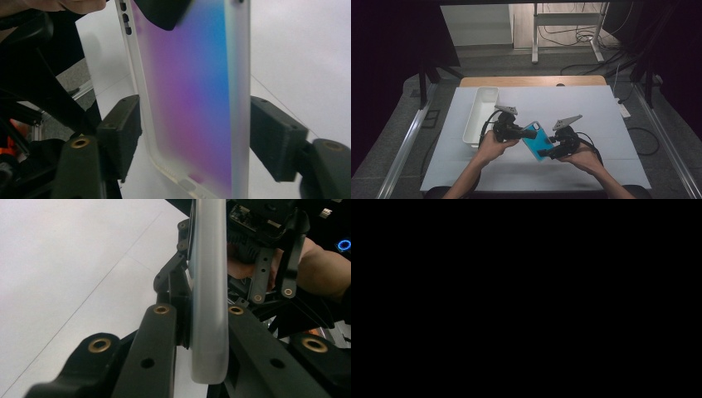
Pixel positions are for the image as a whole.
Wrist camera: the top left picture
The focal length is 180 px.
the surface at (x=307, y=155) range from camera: 6.3 centimeters.
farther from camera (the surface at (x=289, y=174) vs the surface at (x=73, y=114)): The surface at (x=73, y=114).
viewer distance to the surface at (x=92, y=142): 7.2 centimeters.
